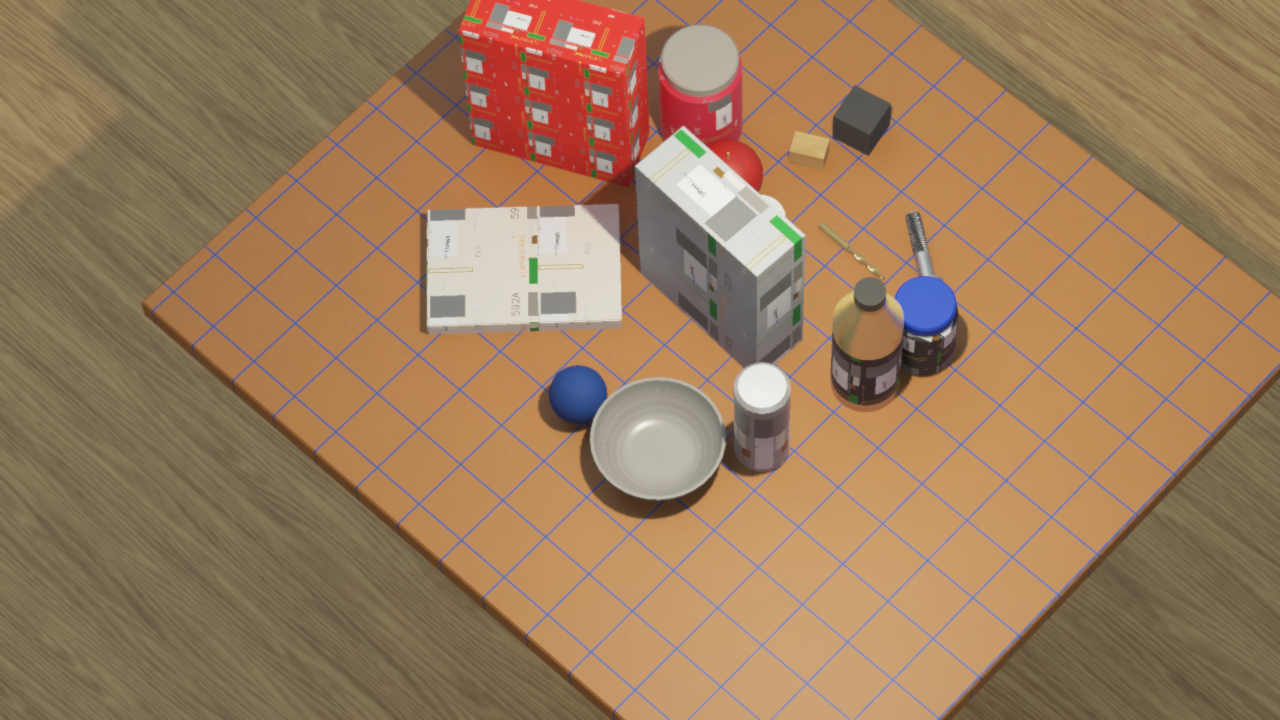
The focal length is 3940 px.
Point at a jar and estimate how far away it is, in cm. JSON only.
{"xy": [701, 85], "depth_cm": 381.7}
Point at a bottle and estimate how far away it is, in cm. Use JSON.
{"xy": [867, 347], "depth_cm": 368.8}
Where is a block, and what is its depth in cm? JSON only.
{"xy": [861, 120], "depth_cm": 390.5}
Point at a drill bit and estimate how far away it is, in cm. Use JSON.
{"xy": [849, 249], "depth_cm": 388.2}
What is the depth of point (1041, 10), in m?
4.891
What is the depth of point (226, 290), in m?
3.884
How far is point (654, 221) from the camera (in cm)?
375.1
